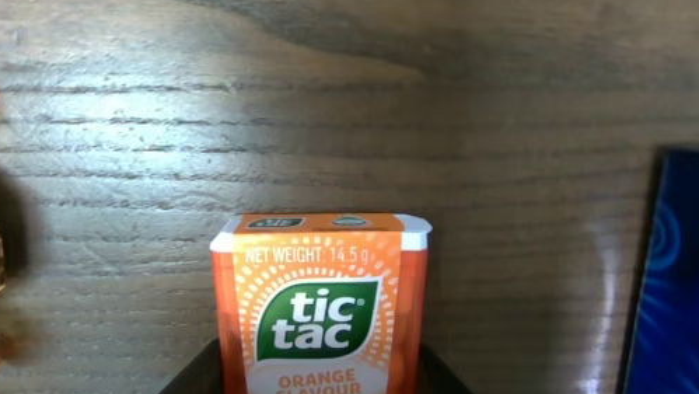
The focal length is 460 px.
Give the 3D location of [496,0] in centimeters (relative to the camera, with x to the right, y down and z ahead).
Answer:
(2.9, -3.9, 9.4)

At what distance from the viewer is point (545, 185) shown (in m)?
0.102

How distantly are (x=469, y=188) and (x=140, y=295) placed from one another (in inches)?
2.90

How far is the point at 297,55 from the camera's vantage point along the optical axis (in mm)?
89

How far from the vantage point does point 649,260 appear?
0.099 metres

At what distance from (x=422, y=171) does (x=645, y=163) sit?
0.050 meters

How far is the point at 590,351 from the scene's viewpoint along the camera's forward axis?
112 mm

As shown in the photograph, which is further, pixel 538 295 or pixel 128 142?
pixel 538 295

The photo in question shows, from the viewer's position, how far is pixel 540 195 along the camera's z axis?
0.337 feet

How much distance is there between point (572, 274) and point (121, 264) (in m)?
0.099

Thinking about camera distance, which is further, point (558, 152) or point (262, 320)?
point (558, 152)

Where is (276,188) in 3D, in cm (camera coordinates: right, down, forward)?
(-1.5, -0.2, 9.3)

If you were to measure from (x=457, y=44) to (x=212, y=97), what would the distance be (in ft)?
0.165

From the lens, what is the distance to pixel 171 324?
0.094m

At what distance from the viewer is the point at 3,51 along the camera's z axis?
3.16 inches

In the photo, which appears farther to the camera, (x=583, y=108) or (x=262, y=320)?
(x=583, y=108)

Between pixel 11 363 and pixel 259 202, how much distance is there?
0.064 meters

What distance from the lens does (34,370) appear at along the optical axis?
0.091 metres

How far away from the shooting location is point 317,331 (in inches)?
2.89

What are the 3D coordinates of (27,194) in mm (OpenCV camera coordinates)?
(-64, -1, 85)

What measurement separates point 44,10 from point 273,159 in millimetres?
51
